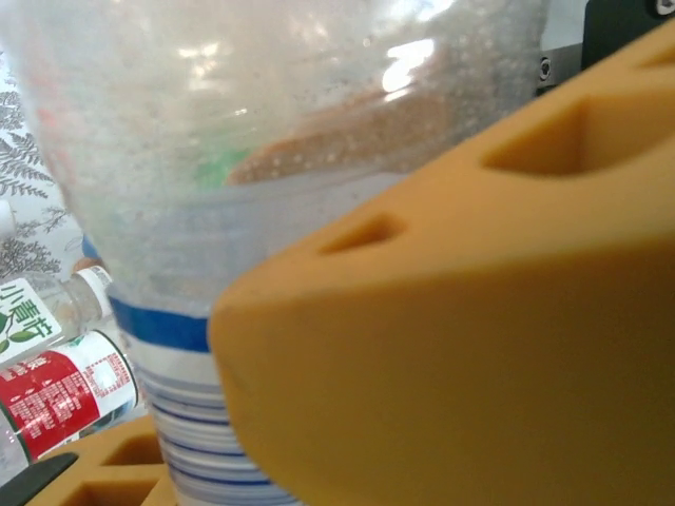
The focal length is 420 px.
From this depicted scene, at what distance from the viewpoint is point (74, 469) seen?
0.060 m

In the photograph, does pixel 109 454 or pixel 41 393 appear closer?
pixel 109 454

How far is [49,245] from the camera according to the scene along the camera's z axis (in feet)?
1.161

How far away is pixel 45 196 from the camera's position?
378mm

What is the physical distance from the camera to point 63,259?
1.155 ft

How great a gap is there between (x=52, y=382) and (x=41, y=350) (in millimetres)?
41

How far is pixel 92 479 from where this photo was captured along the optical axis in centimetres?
5.8

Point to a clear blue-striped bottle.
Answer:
[243,136]

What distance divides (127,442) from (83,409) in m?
0.219

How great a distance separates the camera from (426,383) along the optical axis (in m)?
0.023

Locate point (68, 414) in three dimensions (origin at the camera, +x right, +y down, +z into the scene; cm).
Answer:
(-15.4, 9.4, 23.9)

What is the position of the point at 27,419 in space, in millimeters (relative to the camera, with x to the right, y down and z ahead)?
(-167, 91, 225)

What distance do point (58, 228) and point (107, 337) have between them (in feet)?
0.508

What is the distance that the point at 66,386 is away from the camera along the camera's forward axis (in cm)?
24.2

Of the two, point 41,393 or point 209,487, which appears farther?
point 41,393

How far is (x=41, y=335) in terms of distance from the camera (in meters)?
0.274

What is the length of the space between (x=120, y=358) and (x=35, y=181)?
226 millimetres
